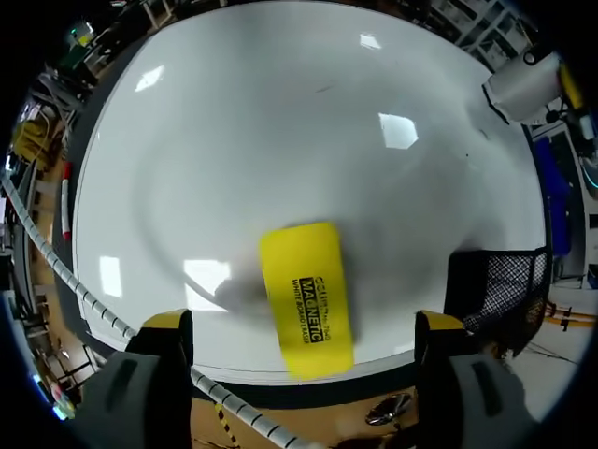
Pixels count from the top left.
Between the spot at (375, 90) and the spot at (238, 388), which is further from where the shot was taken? the spot at (375, 90)
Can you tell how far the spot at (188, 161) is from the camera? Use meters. 0.143m
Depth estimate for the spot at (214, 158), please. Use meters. 0.145m
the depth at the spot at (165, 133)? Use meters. 0.144m
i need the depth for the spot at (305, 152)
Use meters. 0.150m
